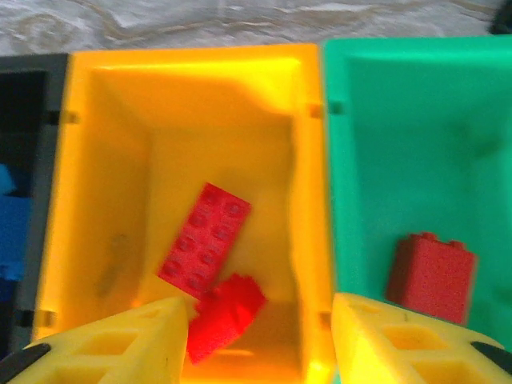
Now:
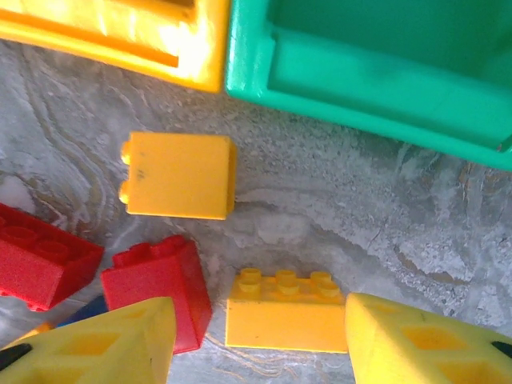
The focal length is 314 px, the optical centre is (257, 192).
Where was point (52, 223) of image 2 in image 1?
out of view
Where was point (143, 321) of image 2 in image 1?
on the gripper
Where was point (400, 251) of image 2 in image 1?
out of view
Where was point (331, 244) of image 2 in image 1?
out of view
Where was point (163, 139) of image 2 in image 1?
out of view
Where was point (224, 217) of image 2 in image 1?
out of view
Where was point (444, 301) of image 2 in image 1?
out of view
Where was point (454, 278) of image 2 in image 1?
out of view
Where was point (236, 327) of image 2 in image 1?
out of view
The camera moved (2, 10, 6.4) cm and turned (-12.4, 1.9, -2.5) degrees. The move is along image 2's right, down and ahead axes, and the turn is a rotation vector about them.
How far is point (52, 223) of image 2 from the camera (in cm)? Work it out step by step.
Match in image 1: out of view, so can't triangulate
Depth: about 15.3 cm
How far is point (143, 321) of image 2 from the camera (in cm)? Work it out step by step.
Match in image 1: it moves with the camera, so can't triangulate
Depth: about 7.4 cm
